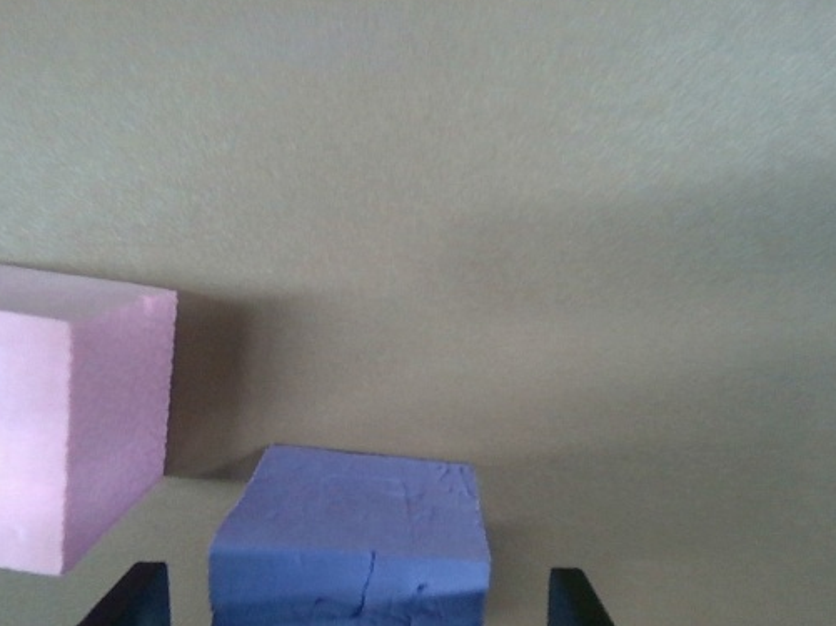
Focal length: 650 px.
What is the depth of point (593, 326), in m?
0.186
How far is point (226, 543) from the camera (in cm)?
13.6
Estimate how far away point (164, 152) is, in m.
0.182
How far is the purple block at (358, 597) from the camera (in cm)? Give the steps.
True span ≈ 5.8 cm
Opposite edges: (211, 597), (484, 597)
Span in pixels = 484 − 211 = 273 px
Distance from the camera = focal length × true span / span in pixels = 650 × 5.8 / 273 = 13.8 cm
